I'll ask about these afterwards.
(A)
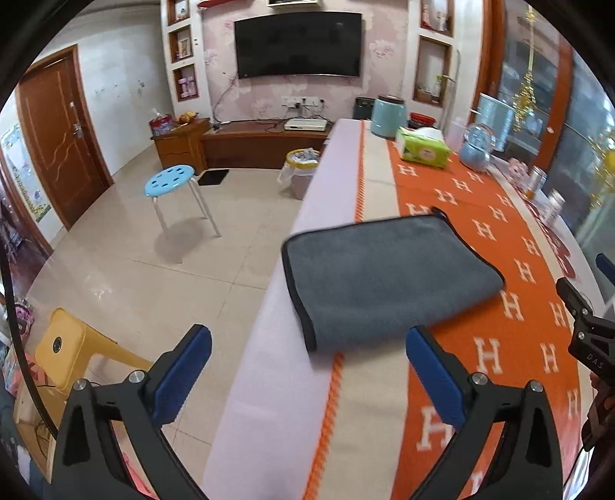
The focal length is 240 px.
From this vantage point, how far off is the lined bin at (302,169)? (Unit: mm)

The photo places the lined bin at (302,169) at a depth of 1511 millimeters.

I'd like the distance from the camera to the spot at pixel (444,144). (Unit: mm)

The spot at pixel (444,144) is at a depth of 501 millimeters.

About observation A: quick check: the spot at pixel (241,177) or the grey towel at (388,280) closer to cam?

Looking at the spot at pixel (241,177) and the grey towel at (388,280), the camera sits closer to the grey towel at (388,280).

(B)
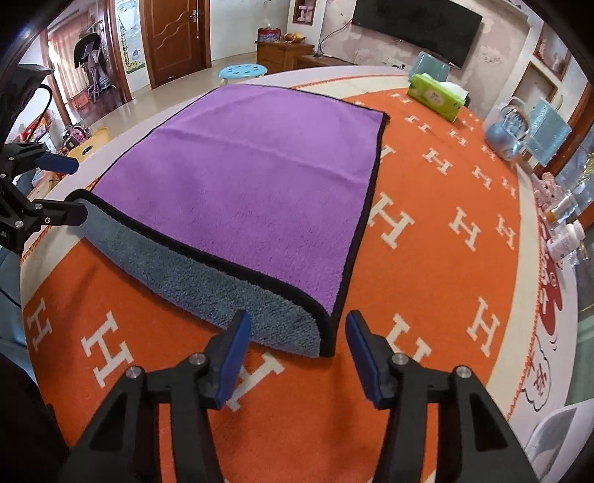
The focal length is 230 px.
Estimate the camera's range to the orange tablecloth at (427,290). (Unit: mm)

The distance between the lens and the orange tablecloth at (427,290) is 173 millimeters.

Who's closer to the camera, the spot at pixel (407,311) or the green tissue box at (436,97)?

In the depth comparison of the spot at pixel (407,311) and the green tissue box at (436,97), the closer one is the spot at pixel (407,311).

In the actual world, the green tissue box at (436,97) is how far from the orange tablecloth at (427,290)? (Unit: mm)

The direct distance between the green tissue box at (436,97) and the orange tablecloth at (427,290) works out to 484 millimeters.

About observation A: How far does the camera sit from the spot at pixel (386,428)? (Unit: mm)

The scene depth at the spot at pixel (386,428) is 175 millimeters.

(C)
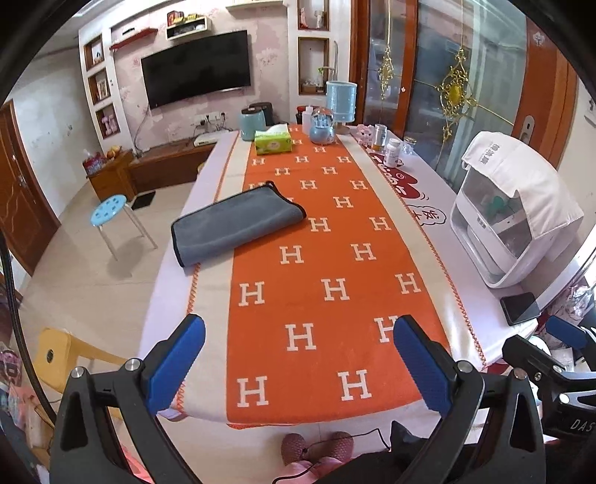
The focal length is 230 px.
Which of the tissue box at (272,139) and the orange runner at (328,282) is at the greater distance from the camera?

Of the tissue box at (272,139) and the orange runner at (328,282), the camera is farther from the tissue box.

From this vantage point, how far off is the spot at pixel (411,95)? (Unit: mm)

From the lens, the spot at pixel (411,95) is about 805 millimeters away.

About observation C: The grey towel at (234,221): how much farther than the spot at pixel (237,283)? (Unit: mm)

The grey towel at (234,221) is more remote from the camera than the spot at pixel (237,283) by 100 millimeters.

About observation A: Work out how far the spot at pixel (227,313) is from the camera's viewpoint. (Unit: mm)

The spot at pixel (227,313) appears at a camera distance of 1126 millimeters.

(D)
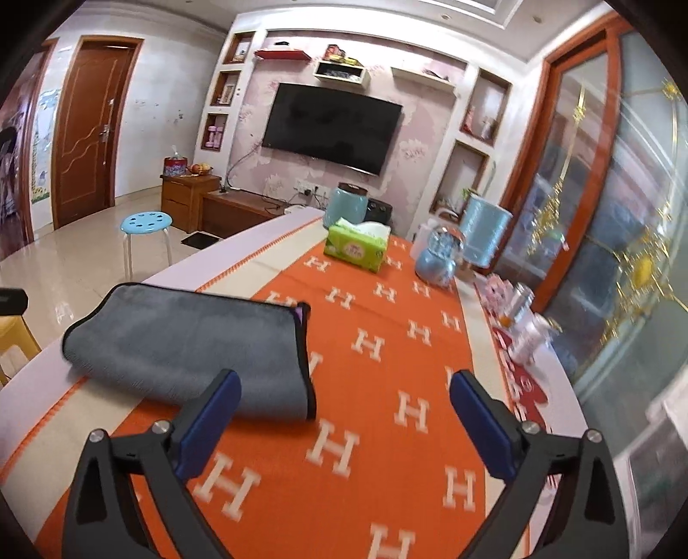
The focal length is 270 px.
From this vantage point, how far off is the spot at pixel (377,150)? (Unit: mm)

The range from the camera to the spot at pixel (377,150) is 1867 millimeters.

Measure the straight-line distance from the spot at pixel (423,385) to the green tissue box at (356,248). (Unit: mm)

The 3D distance between the spot at pixel (423,385) and the green tissue box at (356,248) comes to 342 millimeters.

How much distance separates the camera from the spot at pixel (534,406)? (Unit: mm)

The scene depth at the spot at pixel (534,406) is 354 millimeters.

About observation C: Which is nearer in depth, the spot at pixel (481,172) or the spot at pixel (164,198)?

Of the spot at pixel (481,172) and the spot at pixel (164,198), the shallower in depth is the spot at pixel (481,172).

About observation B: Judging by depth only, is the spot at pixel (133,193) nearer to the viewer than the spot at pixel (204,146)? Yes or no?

Yes

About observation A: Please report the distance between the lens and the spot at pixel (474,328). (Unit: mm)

The photo places the spot at pixel (474,328) at a depth of 240 millimeters.

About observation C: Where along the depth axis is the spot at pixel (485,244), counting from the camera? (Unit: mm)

Seen from the camera, the spot at pixel (485,244) lies at a depth of 376 millimeters.

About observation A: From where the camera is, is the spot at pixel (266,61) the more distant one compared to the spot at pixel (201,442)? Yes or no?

Yes

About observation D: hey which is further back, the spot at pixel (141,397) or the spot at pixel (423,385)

Seen from the camera, of the spot at pixel (141,397) and the spot at pixel (423,385) the further one is the spot at pixel (423,385).

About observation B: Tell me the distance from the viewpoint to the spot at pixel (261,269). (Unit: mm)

The scene depth at the spot at pixel (261,269) is 161 millimeters.

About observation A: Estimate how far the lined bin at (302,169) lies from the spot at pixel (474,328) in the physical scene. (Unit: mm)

The distance of the spot at pixel (474,328) from the lined bin at (302,169) is about 1471 millimeters.

